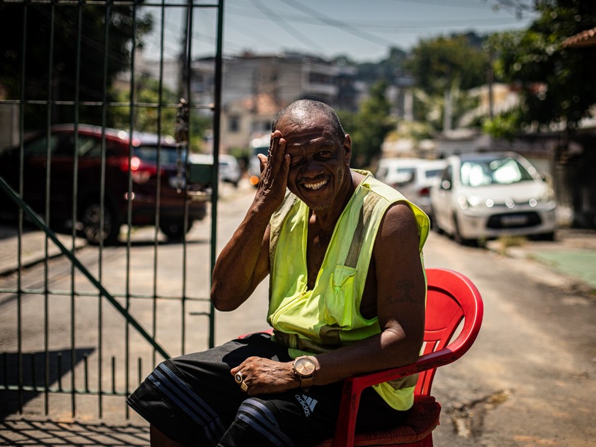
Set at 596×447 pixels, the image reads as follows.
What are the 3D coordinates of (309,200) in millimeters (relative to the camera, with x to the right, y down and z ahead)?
(42, -82, 2363)

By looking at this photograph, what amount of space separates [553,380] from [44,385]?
11.2 ft

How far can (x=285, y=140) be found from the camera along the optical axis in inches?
92.2

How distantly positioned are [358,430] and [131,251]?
8.73 metres

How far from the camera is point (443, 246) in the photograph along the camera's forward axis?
488 inches

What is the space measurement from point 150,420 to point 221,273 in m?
0.61

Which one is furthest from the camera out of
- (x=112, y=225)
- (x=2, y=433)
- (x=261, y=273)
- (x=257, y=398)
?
(x=112, y=225)

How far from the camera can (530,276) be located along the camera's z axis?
899 cm

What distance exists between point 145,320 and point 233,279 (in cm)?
379

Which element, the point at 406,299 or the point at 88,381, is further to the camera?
the point at 88,381

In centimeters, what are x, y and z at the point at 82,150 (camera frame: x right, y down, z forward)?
(-345, -117, 1055)

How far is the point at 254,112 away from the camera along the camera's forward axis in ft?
164

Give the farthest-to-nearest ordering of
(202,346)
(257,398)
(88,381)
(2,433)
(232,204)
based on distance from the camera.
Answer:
1. (232,204)
2. (202,346)
3. (88,381)
4. (2,433)
5. (257,398)

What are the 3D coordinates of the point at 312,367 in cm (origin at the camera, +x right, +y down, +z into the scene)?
(5, 47, 213)

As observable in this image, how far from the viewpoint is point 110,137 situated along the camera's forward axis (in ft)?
31.7

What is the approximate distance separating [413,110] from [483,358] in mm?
49953

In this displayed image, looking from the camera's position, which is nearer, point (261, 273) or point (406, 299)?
point (406, 299)

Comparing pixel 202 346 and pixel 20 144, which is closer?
pixel 20 144

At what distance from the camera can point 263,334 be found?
2628 mm

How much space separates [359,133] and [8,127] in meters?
31.5

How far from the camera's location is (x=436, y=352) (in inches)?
86.0

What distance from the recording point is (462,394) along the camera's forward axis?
4384 millimetres

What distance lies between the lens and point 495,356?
526cm
